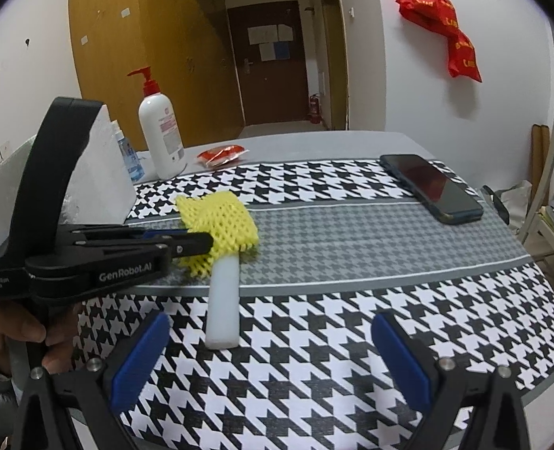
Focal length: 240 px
### What's the camera depth reading for the spot at pixel (257, 351) in inches? No need to be exact.
approx. 5 in

### How far off is the spot at pixel (381, 111) from whoever took this picture in inches? No need to be exact.
approx. 45 in

### Distance of the white foam stick at (223, 296) from the lens in inches? No need to be exact.
approx. 6 in

### What depth does the camera see the houndstooth-covered desk at (348, 349) at in inches? No need to be exact.
approx. 5 in

### please estimate depth for the spot at pixel (113, 113)
Give it in inches. No need to be exact.
approx. 47 in

